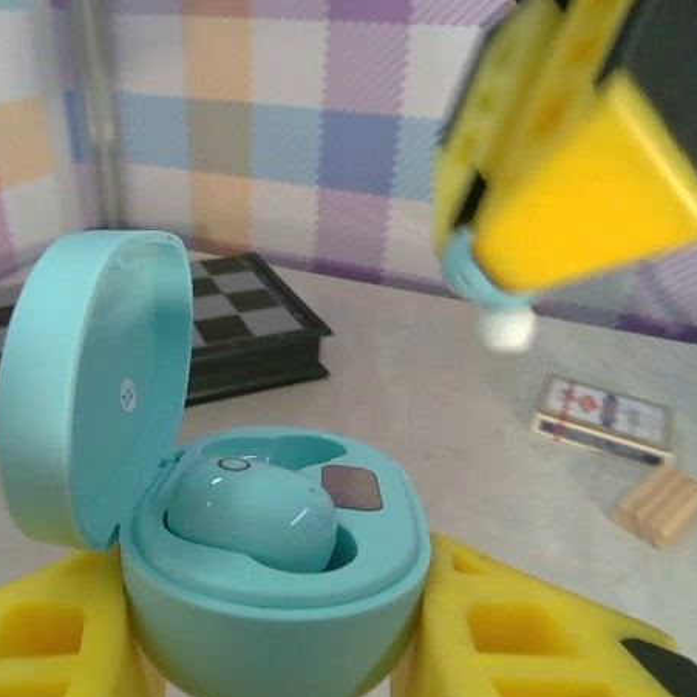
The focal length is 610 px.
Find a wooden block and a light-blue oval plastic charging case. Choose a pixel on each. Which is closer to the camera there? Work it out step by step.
Wooden block: pixel (668, 499), depth ≈ 36.5 cm
Light-blue oval plastic charging case: pixel (252, 639), depth ≈ 6.0 cm
Compare the depths: 6.0 < 36.5
Answer: light-blue oval plastic charging case
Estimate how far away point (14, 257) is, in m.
0.712
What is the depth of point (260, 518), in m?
0.068
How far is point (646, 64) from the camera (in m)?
0.095
